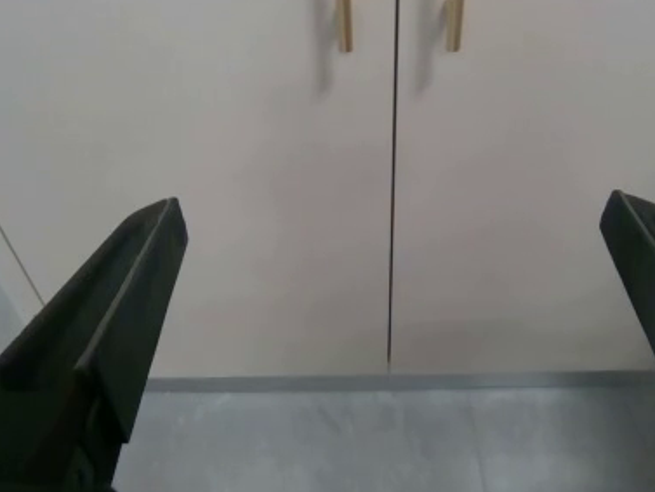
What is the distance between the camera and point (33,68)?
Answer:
47.1 cm
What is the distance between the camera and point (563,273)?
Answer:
60.7 cm
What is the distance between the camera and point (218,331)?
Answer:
69.6 cm
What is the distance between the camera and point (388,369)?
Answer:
74.5 cm
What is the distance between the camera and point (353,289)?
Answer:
63.9 cm
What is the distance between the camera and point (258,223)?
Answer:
57.5 cm
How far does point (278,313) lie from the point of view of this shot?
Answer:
67.1 cm
